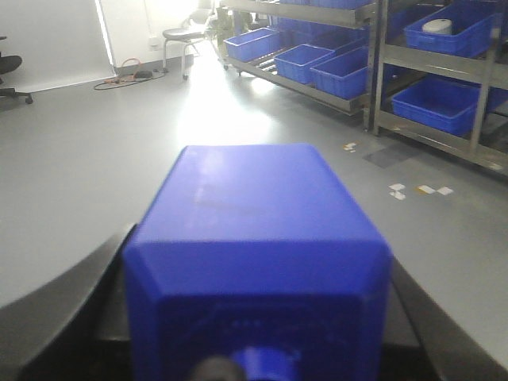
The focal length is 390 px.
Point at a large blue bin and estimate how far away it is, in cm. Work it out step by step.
Pixel: (256, 262)
Edge pixels: (124, 262), (390, 262)
Size in pixels = 390 − 124 = 266 px
Real size ≈ 4.8 cm
Distance from the camera = focal length × real size / size in pixels = 390 × 4.8 / 266 = 7.0 cm
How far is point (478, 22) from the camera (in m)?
1.970
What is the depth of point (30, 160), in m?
2.613
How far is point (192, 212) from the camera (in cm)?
8.2
